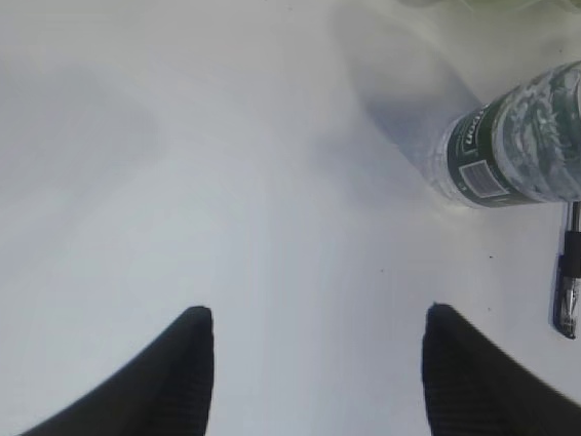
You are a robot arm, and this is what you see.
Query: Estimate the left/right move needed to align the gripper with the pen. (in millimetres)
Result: About 165 millimetres right, I think.
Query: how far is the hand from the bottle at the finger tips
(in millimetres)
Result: The gap is 143 millimetres.
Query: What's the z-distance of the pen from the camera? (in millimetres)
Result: About 327 millimetres from the camera.
